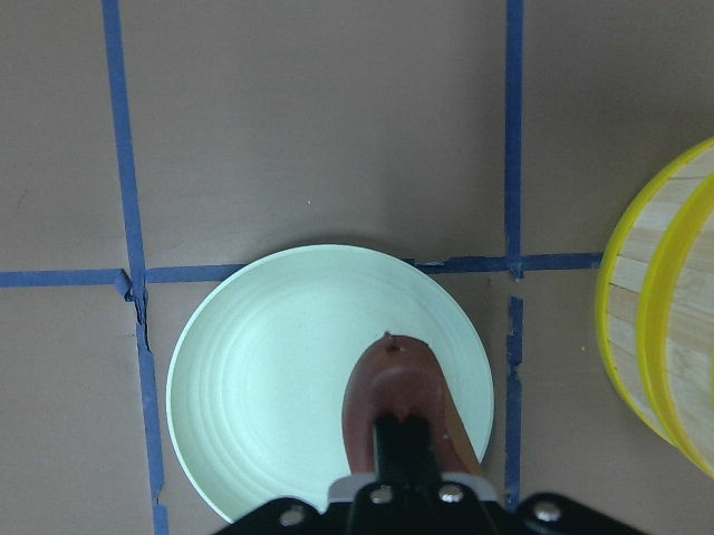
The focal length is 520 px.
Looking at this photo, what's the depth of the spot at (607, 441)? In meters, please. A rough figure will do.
Maybe 0.35 m.
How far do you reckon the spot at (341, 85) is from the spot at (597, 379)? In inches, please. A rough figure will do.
It comes to 10 in.
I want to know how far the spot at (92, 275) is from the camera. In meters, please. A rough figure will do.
It's 0.33 m away.
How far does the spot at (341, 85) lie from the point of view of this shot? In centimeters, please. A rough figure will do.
I'd say 32 cm.
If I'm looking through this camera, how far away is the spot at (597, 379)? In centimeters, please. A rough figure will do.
Estimated at 34 cm.
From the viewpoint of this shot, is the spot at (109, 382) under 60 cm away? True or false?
true
